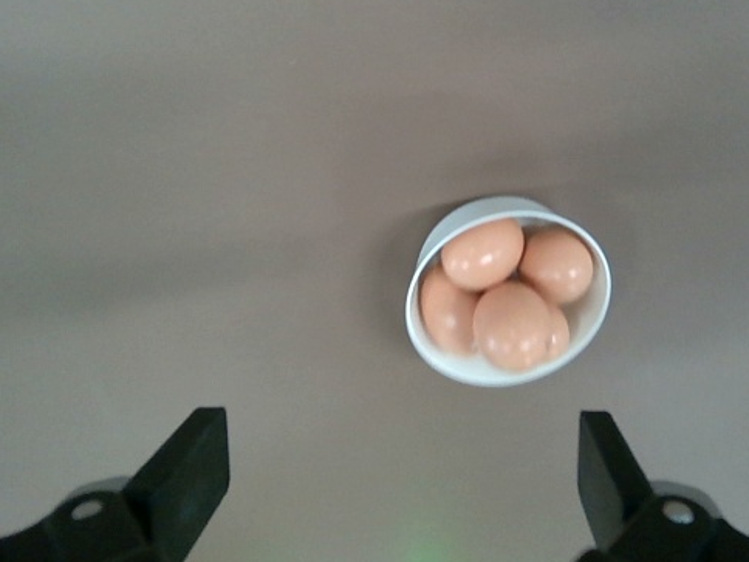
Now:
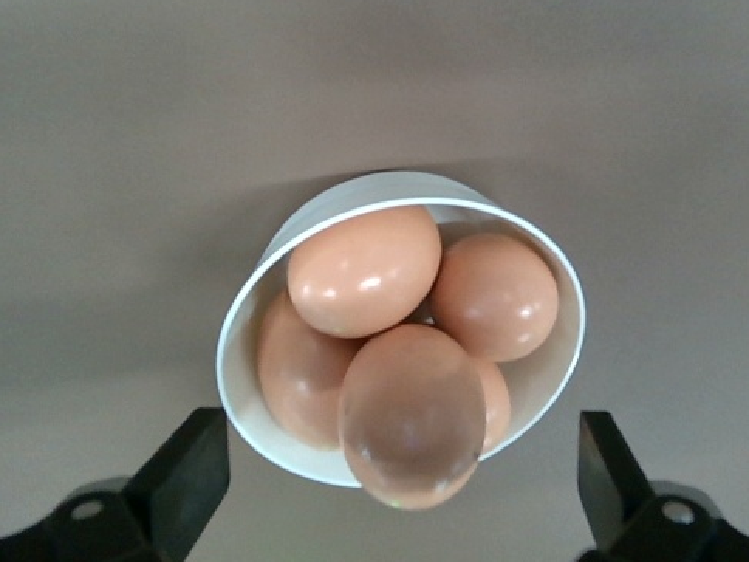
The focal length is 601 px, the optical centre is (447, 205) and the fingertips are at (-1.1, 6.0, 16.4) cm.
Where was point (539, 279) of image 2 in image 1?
[581, 255]
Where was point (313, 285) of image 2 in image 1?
[456, 262]
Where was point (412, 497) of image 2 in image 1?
[516, 374]
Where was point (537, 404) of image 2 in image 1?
[585, 332]
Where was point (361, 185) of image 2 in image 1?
[475, 206]
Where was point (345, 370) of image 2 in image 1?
[474, 310]
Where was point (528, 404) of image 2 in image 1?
[579, 333]
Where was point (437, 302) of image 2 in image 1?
[523, 269]
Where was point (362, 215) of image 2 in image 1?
[480, 224]
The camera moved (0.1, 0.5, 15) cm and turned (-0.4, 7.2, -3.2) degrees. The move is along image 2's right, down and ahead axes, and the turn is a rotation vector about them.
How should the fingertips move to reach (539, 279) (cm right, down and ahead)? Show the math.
In image 1: (581, 255)
Lens distortion: small
With the camera's turn undone = (581, 255) rotated by (0.4, -7.2, 3.2) degrees = (501, 255)
Disparity in x = 501 - 539 = -38 px
Pixels from centre = 501 - 447 = 54 px
Depth = (focal length · move right - pixels from centre · move ahead) / disparity = (601 · 0.1 - 54 · 15) / (-38) = (60.1 - 810) / (-38) = -749.9 / (-38) = 19.7 cm
Right of the camera = (x - centre x) · depth / focal length = (539 - 447) · 19.7 / 601 = 3.0 cm
Down from the camera = (y - centre y) · depth / focal length = (279 - 205) · 19.7 / 601 = 2.4 cm
Offset = (right, down, depth) - fingertips = (3.0, 2.4, 19.7) - (-1.1, 6.0, 16.4) = (4.1, -3.6, 3.3) cm
Between the fingers? no
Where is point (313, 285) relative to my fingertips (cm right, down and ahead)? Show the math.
In image 1: (456, 262)
Lens distortion: small
With the camera's turn undone = (456, 262) rotated by (0.4, -7.2, 3.2) degrees = (377, 256)
Disparity in x = 377 - 313 = 64 px
Pixels from centre = 377 - 447 = -70 px
Depth = (focal length · move right - pixels from centre · move ahead) / disparity = (601 · 0.1 - (-70) · 15) / 64 = (60.1 - (-1050)) / 64 = 1110.1 / 64 = 17.3 cm
Right of the camera = (x - centre x) · depth / focal length = (313 - 447) · 17.3 / 601 = -3.9 cm
Down from the camera = (y - centre y) · depth / focal length = (285 - 205) · 17.3 / 601 = 2.3 cm
Offset = (right, down, depth) - fingertips = (-3.9, 2.3, 17.3) - (-1.1, 6.0, 16.4) = (-2.8, -3.7, 0.9) cm
Between the fingers? no
